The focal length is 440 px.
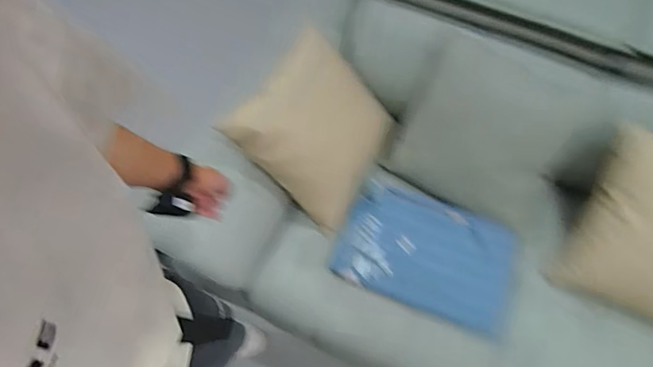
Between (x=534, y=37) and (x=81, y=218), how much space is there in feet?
3.567

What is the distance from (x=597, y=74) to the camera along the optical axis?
1053 millimetres

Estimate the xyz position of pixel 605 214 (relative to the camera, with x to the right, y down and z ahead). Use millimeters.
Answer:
(666, 75, 1056)

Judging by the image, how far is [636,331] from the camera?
1118mm

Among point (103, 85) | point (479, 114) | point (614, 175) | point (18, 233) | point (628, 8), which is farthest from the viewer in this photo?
point (628, 8)

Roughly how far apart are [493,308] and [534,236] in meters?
0.206

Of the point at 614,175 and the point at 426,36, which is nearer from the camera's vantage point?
the point at 614,175

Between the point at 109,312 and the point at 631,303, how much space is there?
119.6 centimetres

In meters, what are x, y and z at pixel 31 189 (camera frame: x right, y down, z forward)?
(-0.165, 0.003, 0.247)

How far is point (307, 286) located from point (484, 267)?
43.9 centimetres

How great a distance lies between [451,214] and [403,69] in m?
0.409

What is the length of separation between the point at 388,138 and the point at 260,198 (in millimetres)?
402

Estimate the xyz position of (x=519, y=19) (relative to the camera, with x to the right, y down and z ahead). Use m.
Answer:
(0.458, -0.389, 1.050)

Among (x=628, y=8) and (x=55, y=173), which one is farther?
(x=628, y=8)

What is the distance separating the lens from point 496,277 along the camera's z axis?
1.060 meters

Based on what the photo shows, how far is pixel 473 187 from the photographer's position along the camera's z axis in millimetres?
1124

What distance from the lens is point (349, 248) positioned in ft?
3.614

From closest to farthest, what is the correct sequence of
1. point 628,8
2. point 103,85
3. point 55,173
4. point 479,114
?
point 55,173, point 103,85, point 479,114, point 628,8

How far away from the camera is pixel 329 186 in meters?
1.083

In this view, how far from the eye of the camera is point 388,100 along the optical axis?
1.227m

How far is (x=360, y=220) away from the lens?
3.770 feet

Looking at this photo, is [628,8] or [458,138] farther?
[628,8]

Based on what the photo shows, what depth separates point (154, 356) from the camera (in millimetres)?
406
